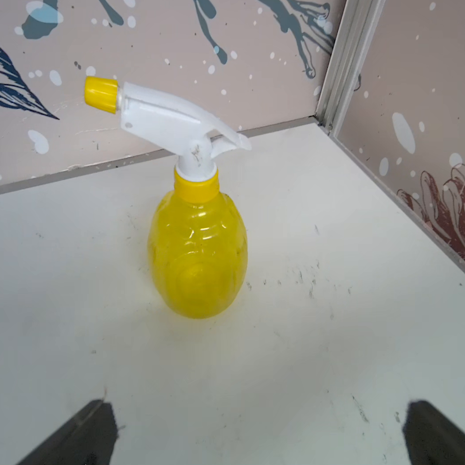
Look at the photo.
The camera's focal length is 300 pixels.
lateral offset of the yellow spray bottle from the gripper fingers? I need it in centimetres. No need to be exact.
left: 5 centimetres
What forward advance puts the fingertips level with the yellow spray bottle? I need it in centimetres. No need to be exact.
13 centimetres
